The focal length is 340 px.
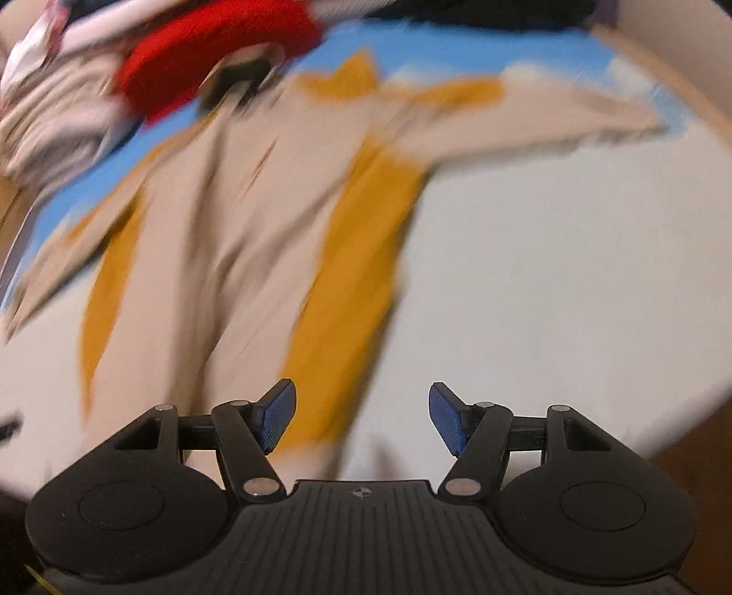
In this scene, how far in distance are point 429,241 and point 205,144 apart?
457mm

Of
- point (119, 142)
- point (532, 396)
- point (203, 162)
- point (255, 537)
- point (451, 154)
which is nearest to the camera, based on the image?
point (255, 537)

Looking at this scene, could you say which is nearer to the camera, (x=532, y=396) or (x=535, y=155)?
(x=532, y=396)

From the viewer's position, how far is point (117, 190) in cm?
49.9

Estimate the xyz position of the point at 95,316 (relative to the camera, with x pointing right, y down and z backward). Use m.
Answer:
(-0.413, 0.010, -0.411)

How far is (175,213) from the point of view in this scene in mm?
430

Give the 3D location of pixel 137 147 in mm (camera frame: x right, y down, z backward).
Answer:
(-622, -448, -717)

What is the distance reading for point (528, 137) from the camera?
404 millimetres

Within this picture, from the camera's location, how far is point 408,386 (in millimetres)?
312

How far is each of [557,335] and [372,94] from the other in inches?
18.41

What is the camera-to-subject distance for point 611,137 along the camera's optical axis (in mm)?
407

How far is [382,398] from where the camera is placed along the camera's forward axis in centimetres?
31.2

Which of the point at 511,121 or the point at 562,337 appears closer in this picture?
the point at 562,337

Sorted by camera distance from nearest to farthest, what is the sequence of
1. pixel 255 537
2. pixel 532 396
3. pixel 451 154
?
pixel 255 537 → pixel 532 396 → pixel 451 154

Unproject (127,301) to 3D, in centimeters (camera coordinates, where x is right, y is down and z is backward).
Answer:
(-29.1, -1.0, -35.2)

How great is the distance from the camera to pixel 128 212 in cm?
46.8

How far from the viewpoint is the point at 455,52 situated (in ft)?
2.050

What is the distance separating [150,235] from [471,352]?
0.456m

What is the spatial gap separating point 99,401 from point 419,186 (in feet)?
1.552

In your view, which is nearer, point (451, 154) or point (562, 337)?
point (562, 337)

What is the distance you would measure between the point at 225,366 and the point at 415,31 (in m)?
0.995

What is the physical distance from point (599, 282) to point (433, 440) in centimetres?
24.7

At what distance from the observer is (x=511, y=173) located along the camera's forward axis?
407 millimetres
